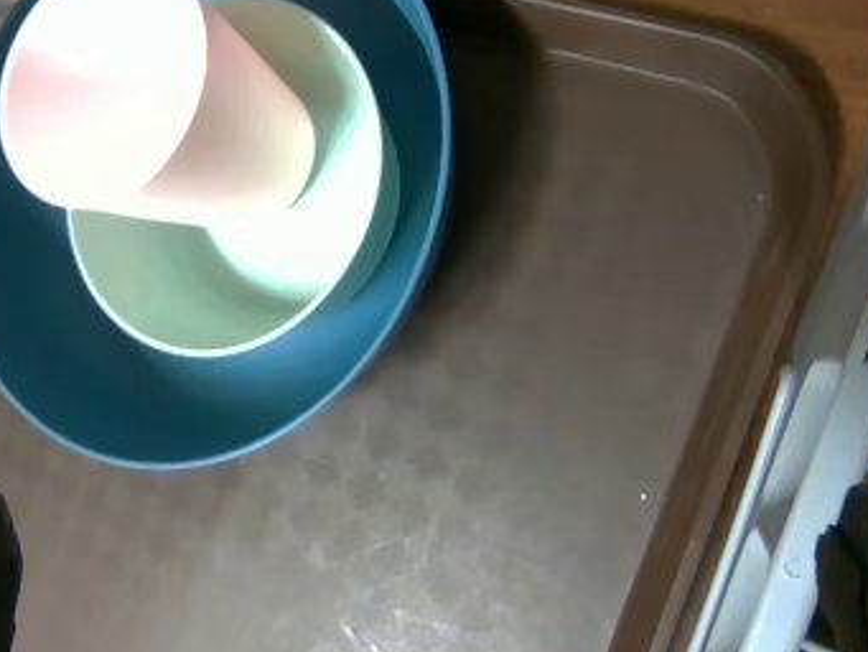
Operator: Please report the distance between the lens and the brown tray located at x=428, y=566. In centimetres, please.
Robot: ~27.3 cm
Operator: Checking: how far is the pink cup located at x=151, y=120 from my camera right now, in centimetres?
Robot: ~22.8 cm
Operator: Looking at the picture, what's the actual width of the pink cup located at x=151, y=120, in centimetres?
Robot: ~8.8 cm
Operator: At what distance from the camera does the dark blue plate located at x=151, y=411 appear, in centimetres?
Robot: ~29.3 cm
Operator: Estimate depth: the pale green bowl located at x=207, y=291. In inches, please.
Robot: ~11.8 in
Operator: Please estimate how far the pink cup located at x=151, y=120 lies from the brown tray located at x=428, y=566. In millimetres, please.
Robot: ~167 mm
